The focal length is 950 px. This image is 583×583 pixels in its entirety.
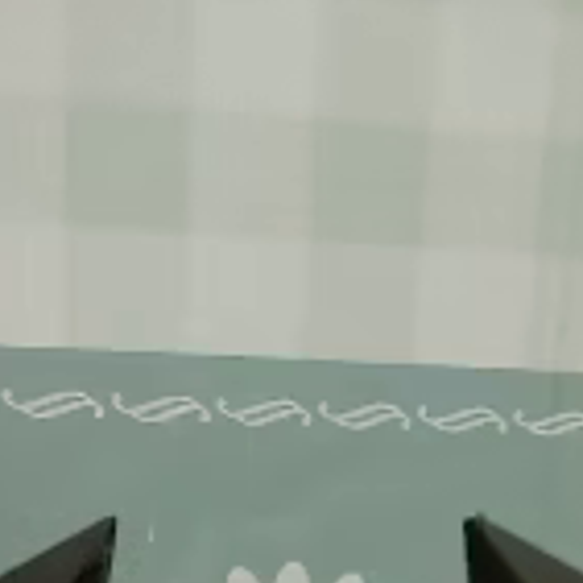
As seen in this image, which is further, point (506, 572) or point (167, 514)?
point (167, 514)

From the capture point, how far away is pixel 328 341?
0.329 meters

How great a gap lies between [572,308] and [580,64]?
0.277 ft

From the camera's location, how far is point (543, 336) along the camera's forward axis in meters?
0.341

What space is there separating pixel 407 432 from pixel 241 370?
0.209 feet

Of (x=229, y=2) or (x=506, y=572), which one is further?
(x=229, y=2)

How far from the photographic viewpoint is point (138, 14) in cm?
30.9

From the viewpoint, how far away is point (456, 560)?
0.343 m

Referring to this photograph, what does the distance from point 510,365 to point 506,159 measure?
0.073 metres

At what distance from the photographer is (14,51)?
30.4cm

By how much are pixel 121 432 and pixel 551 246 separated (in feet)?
0.538

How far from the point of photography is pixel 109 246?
1.032 feet

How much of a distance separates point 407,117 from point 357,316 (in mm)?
69

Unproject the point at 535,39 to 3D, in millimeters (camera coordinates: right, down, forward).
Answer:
(83, -85, 332)

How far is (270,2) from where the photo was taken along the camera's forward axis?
316 millimetres

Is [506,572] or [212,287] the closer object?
[506,572]

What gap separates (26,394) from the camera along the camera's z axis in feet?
1.031

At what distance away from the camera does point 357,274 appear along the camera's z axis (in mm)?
329

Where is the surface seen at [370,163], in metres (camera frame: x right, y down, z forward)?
(0.027, -0.043, 0.326)

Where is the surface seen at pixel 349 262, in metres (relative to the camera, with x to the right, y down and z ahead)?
(0.020, -0.010, 0.328)

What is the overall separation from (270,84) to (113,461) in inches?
5.39
